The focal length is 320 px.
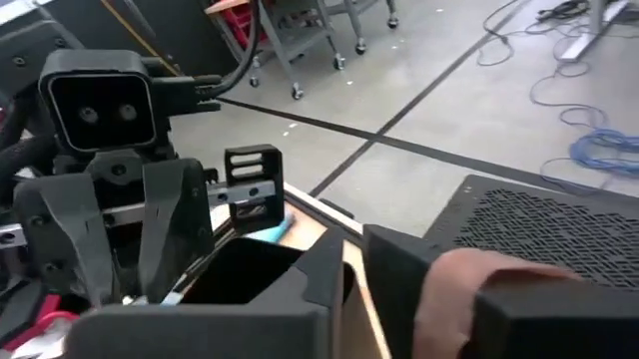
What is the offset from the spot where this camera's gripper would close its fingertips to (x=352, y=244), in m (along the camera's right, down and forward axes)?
(0.050, 0.101, 0.506)

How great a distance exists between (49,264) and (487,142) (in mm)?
1906

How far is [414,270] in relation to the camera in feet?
0.23

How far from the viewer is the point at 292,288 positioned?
0.06m

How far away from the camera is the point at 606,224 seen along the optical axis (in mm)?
613

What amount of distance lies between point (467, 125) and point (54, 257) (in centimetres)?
205.7

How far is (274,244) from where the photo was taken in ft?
1.17

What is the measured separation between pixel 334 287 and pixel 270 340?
0.03 metres

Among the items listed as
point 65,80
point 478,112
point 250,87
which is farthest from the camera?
point 250,87

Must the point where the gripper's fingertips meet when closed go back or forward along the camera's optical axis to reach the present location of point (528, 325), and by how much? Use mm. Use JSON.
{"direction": "back", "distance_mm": 74}

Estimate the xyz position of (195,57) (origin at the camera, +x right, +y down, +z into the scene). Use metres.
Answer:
(-1.759, -1.744, 4.492)

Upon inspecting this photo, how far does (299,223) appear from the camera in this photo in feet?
2.37

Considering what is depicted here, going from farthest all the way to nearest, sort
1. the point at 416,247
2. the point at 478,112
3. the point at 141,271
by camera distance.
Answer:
the point at 478,112 > the point at 141,271 > the point at 416,247

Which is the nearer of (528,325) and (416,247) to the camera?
(528,325)

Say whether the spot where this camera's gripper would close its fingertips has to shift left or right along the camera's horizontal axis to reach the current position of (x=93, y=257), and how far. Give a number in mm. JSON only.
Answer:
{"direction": "left", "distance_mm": 100}

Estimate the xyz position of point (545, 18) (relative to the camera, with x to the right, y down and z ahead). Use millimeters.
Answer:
(1710, -1248, 2437)

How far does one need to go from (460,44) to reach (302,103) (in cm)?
148.5

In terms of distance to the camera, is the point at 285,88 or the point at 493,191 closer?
the point at 493,191

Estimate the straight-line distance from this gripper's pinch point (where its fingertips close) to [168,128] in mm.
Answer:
139

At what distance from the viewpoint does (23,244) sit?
0.16m

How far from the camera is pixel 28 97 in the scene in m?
0.20

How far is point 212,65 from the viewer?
464.7 centimetres

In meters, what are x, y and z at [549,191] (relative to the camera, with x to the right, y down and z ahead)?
(0.507, 0.022, 0.712)

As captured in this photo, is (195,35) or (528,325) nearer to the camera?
(528,325)

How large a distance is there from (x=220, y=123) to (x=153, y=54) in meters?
1.55

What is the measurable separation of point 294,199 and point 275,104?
2.81m

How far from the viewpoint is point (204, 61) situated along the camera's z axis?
457.4cm
